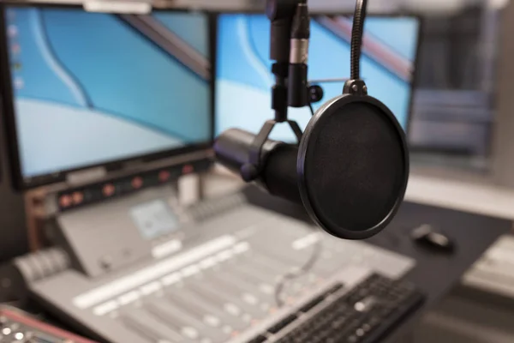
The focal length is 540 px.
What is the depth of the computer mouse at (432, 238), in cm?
131.4
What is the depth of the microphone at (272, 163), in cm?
73.3
